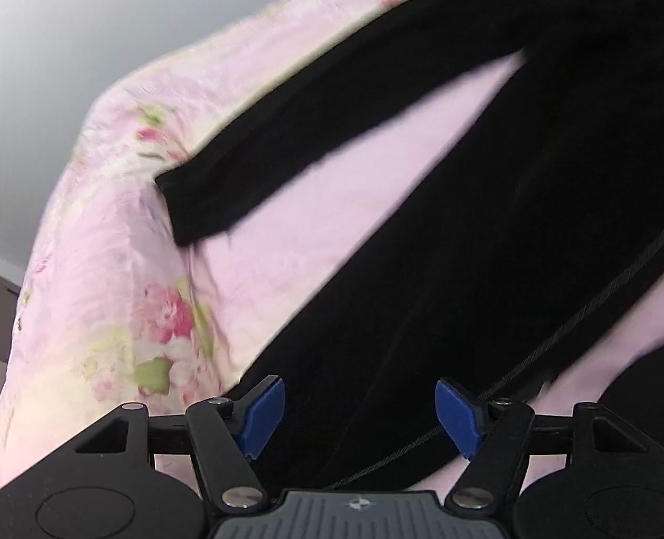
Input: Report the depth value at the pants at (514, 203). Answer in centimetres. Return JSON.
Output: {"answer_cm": 30.4}
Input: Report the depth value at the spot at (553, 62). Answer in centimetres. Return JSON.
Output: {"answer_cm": 33.4}
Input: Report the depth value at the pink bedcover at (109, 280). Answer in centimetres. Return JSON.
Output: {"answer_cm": 40.6}
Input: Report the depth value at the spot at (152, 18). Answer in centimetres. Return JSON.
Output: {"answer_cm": 141.7}
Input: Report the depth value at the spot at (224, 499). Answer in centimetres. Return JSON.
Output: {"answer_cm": 5.9}
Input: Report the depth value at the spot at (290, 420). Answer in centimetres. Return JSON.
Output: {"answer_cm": 32.8}
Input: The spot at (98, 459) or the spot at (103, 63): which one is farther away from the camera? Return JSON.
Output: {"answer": "spot at (103, 63)"}
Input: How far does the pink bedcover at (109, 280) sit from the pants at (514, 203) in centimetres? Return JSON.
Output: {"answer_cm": 43.2}
